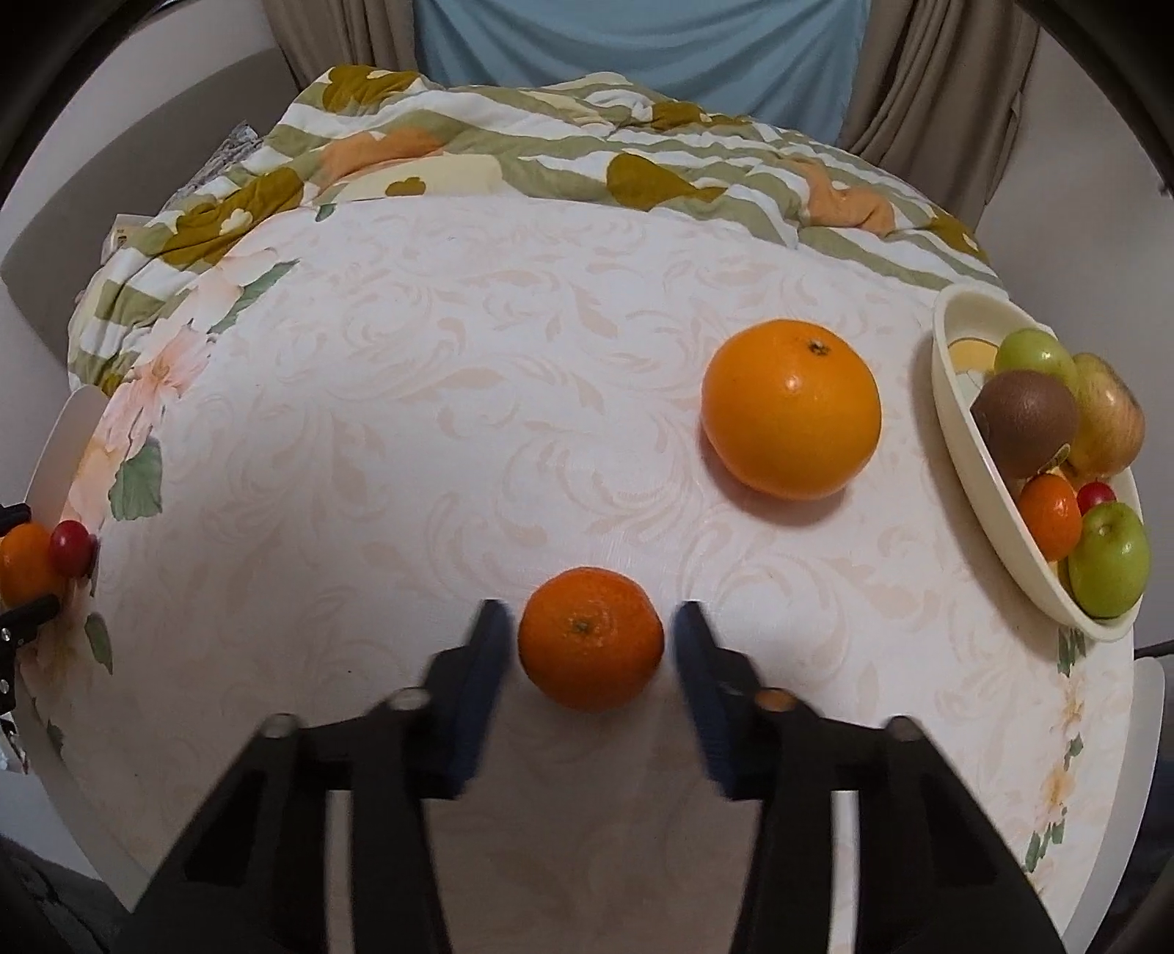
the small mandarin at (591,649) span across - 3 cm
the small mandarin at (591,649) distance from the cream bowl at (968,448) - 15 cm
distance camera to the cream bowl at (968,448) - 12 cm
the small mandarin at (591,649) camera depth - 10 cm
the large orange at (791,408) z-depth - 11 cm
